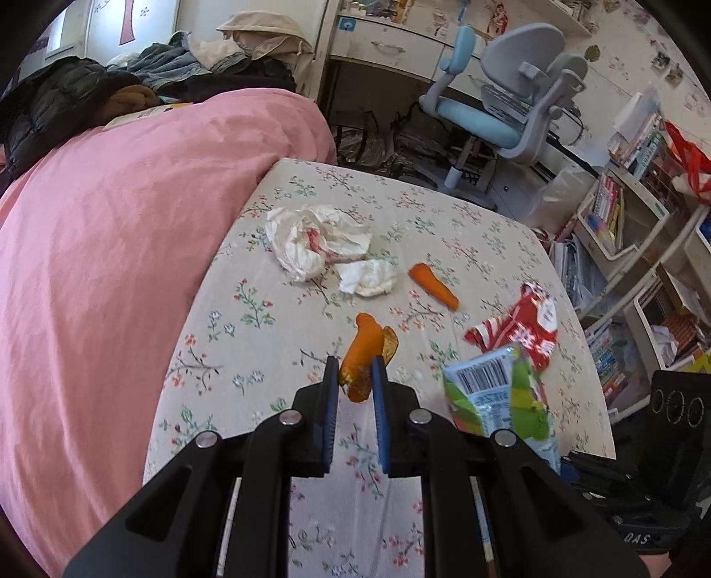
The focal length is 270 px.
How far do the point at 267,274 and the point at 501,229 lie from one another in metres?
0.389

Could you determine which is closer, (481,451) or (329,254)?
(481,451)

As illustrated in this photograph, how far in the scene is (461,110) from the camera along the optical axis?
2.124 ft

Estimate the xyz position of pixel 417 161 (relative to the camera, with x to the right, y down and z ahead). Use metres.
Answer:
(0.301, -0.670, 1.196)

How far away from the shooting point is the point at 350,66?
43.66 inches

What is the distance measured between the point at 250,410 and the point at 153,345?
9.4 centimetres

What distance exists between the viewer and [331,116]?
130.1 cm

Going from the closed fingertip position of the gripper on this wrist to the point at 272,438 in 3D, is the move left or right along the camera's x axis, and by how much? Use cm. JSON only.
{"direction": "left", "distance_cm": 2.1}

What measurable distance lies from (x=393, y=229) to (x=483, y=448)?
30.0cm

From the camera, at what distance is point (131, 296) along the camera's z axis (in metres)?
0.166

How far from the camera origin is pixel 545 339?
250 mm

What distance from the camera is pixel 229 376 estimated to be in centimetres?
17.9

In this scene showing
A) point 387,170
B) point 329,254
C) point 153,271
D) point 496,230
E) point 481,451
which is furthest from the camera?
point 387,170

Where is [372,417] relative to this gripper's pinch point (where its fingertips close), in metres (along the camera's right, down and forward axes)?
(0.013, 0.053, 0.058)

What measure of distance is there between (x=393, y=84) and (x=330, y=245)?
148.5 cm

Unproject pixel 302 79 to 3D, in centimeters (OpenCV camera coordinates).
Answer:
(-18.7, -77.4, 72.3)

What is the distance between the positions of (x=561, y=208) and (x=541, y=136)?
31.1cm

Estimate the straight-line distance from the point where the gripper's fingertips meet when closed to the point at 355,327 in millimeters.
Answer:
105

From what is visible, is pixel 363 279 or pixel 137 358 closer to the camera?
pixel 137 358

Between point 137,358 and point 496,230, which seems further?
point 496,230

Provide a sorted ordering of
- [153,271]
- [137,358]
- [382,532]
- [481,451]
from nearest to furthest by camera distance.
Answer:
[481,451] → [382,532] → [137,358] → [153,271]

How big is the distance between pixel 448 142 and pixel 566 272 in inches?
40.96

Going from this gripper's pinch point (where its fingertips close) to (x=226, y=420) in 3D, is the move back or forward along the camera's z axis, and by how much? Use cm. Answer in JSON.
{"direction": "forward", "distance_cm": 2.9}

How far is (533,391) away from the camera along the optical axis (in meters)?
0.118

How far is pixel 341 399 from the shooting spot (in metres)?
0.193

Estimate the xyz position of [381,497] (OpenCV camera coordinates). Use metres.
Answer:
(0.018, 0.136, 0.151)

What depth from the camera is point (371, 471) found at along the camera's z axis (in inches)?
6.38
